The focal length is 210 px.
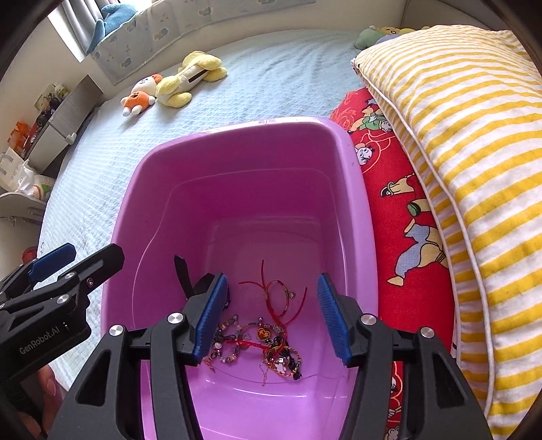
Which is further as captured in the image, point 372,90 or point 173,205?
point 173,205

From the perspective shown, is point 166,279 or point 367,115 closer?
point 367,115

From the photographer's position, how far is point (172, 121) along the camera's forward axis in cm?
51.1

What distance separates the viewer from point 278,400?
0.248 meters

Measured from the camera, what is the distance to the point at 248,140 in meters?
0.206

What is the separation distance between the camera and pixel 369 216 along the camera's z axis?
0.138m

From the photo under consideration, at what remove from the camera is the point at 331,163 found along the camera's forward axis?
191 millimetres

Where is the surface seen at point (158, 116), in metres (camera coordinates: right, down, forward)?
(-0.379, -0.380, 0.540)

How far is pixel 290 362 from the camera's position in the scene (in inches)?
10.54

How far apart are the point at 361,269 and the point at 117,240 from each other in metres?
0.239

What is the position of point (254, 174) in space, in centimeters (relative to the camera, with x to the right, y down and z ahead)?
(-2.2, -7.1, 25.5)

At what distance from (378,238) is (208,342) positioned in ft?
0.435

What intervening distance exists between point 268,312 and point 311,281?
0.268 ft

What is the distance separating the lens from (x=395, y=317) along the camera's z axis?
0.113 metres

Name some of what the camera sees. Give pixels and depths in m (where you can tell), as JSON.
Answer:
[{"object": "black watch", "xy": [185, 275]}, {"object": "yellow striped pillow", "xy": [474, 152]}, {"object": "purple plastic tub", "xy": [237, 135], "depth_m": 0.199}, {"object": "red string bracelet", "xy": [278, 300]}, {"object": "red printed cushion", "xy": [399, 203], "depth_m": 0.135}]

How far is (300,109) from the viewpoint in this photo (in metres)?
0.437

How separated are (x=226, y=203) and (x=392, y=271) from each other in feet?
0.854

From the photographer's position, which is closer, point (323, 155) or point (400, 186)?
point (400, 186)
